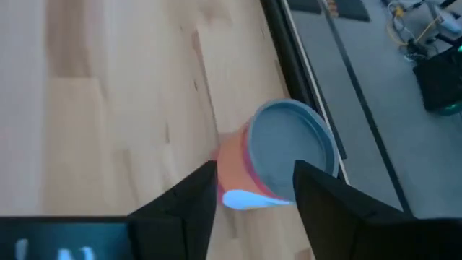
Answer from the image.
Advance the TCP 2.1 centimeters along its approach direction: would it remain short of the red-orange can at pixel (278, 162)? yes
